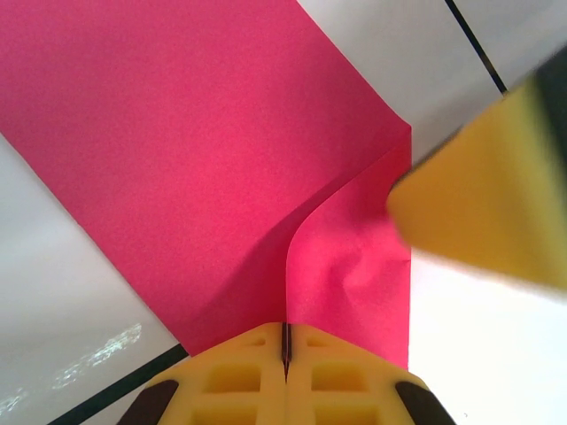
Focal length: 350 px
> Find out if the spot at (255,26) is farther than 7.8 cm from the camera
yes
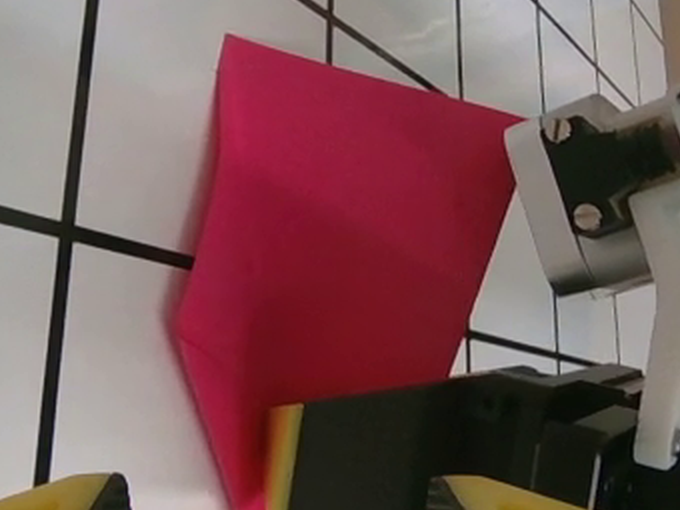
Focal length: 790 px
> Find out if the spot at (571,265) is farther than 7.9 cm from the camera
yes
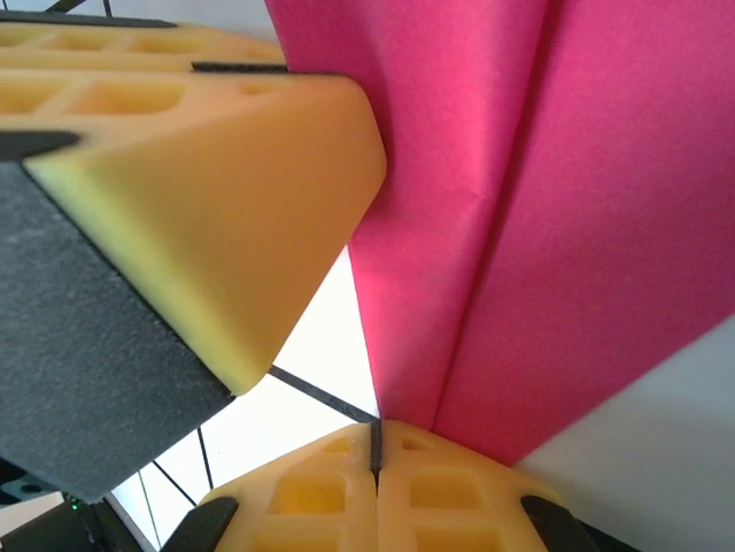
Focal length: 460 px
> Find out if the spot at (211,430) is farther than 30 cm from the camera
no
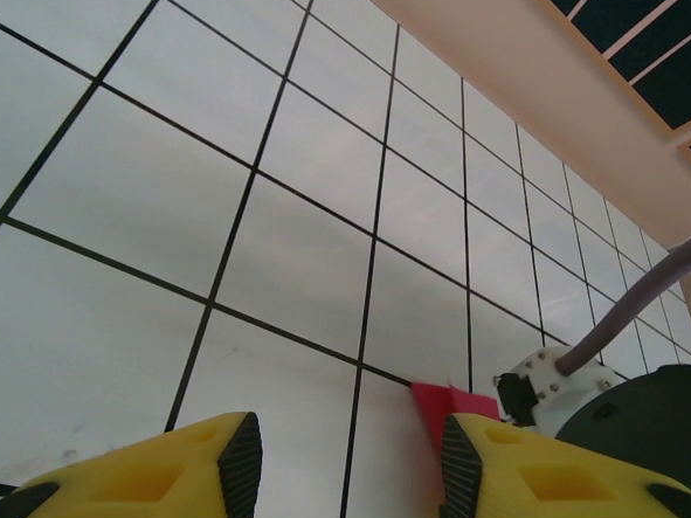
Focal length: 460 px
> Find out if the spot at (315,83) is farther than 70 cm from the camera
no
